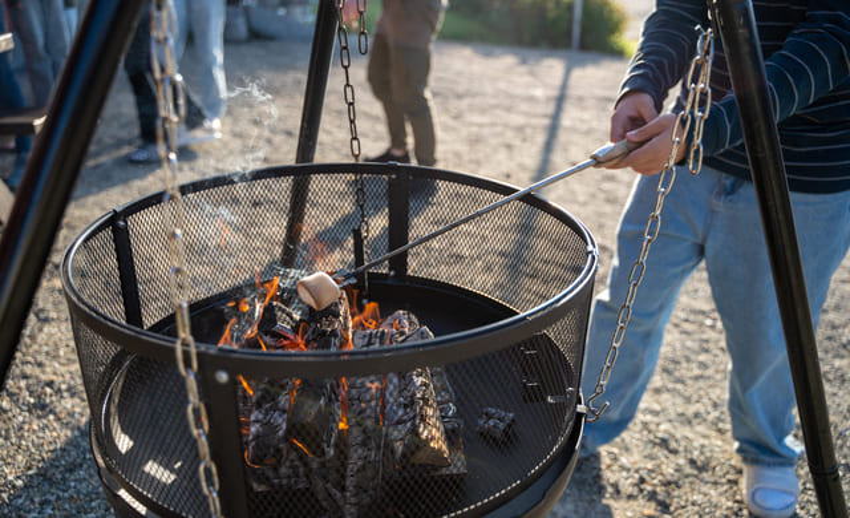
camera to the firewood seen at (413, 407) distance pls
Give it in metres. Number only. 1.380
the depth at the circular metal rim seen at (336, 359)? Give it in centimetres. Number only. 111.3
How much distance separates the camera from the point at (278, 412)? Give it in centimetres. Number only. 135.0
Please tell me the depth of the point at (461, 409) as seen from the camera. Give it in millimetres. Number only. 1494
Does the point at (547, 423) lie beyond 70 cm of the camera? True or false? true
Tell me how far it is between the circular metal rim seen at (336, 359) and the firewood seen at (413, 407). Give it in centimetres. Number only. 29.9
